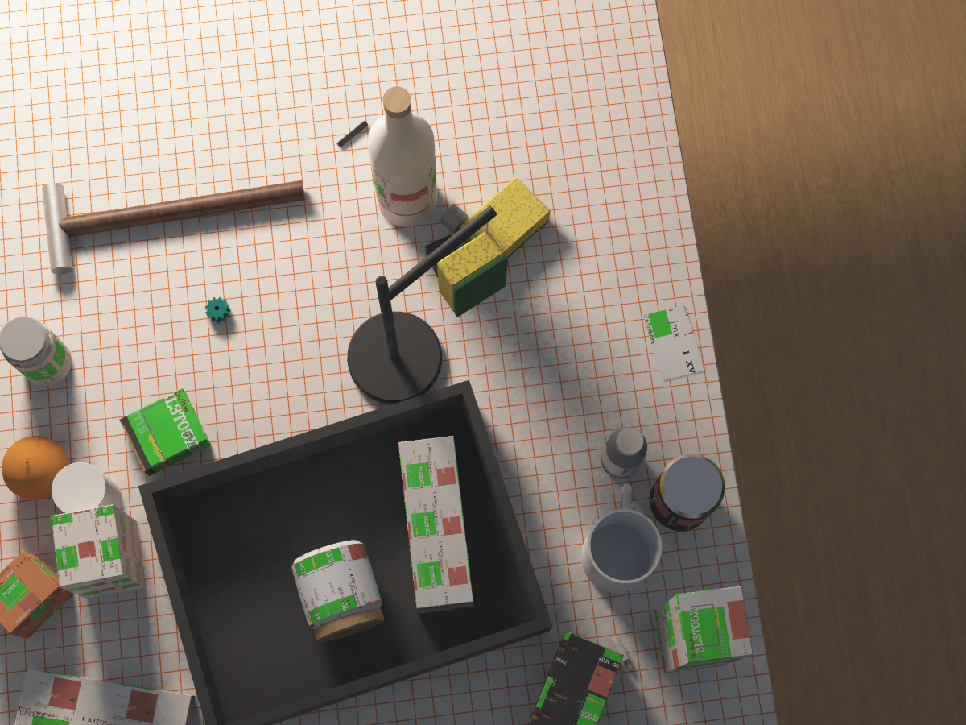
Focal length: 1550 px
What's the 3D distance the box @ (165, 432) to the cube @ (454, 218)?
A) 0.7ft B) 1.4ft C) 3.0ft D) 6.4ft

B

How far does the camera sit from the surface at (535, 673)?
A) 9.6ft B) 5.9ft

B

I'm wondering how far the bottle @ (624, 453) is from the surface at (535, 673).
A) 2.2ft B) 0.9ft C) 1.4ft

B

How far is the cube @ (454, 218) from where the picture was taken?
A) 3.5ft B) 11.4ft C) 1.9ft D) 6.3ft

D

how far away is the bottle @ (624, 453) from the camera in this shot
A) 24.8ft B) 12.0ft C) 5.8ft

C

